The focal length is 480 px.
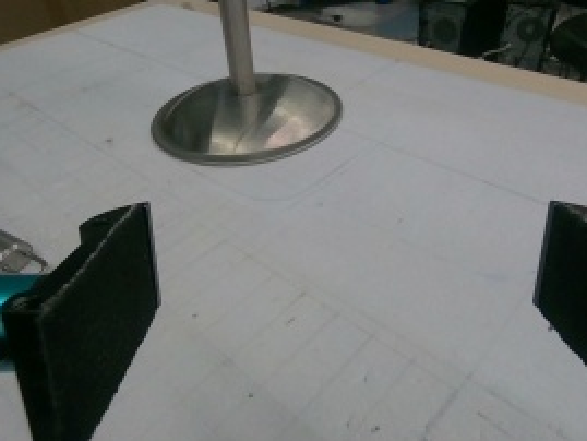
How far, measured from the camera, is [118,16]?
2.010 feet

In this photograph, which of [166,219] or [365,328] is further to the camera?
[166,219]

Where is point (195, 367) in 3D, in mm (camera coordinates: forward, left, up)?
(198, 41, -61)

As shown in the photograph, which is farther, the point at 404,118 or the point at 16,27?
the point at 16,27

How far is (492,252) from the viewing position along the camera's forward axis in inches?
9.24

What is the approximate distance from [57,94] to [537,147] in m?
0.399

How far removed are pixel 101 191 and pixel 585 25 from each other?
3.659 feet

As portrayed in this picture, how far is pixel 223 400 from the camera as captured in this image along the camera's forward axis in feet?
0.610

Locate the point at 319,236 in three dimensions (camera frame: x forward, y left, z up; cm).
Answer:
(25.4, -1.4, -0.9)

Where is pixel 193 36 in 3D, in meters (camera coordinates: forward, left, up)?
(0.529, 0.113, 0.208)

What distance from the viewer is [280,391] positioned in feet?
0.612

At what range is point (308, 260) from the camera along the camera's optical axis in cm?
24.1

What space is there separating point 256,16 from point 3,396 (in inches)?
19.56

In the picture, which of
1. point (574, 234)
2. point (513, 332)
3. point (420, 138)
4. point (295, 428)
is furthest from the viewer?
point (420, 138)

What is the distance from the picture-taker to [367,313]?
213mm

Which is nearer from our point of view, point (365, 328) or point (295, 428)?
point (295, 428)

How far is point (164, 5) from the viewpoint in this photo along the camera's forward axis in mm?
633

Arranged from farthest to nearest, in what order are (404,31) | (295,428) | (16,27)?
(404,31) > (16,27) > (295,428)

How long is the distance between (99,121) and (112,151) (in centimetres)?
5.6

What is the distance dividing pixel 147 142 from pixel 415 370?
25.1 centimetres

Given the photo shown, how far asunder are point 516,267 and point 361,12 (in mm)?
2435

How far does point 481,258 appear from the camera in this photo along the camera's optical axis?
23.2 cm

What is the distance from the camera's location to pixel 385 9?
2.407 metres
